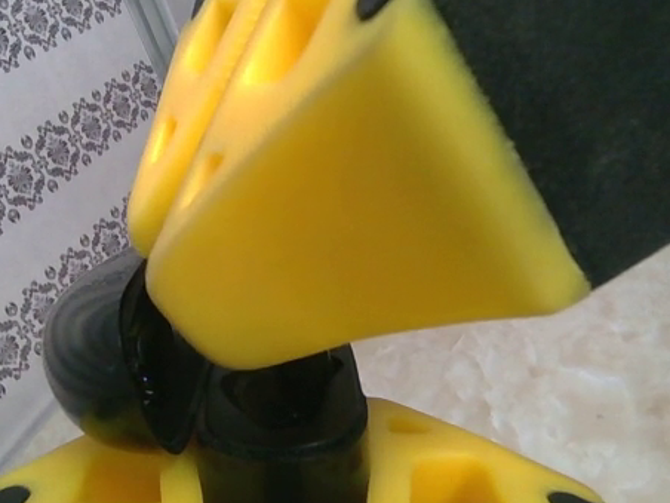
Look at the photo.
<question>Depth of the spot at pixel (365, 460) from the viewer? (Unit: metres) Leave out the unit.</question>
<answer>0.066</answer>
<question>Is the spot at pixel (83, 346) farther from the camera than the spot at pixel (420, 407)?</question>
<answer>nope</answer>
<question>the spot at pixel (666, 414) further than 0.73 meters from cam</question>
<answer>nope</answer>
<question>Depth estimate for the spot at pixel (2, 248), please. (Unit: metres) Leave out the unit.</question>
<answer>0.570</answer>
